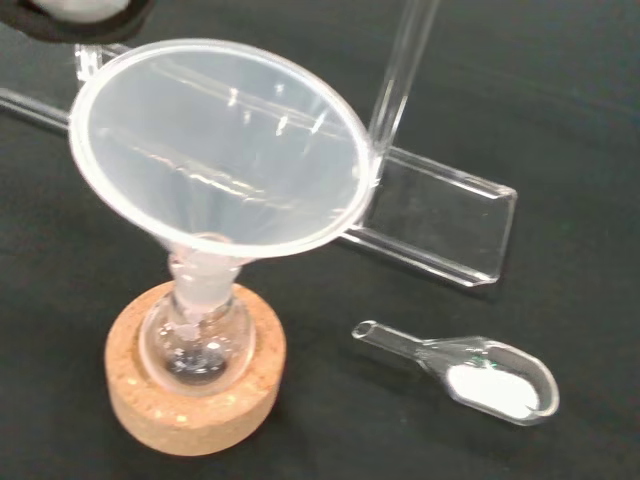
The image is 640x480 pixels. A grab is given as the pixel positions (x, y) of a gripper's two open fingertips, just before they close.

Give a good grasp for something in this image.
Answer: [[451, 420], [466, 326]]

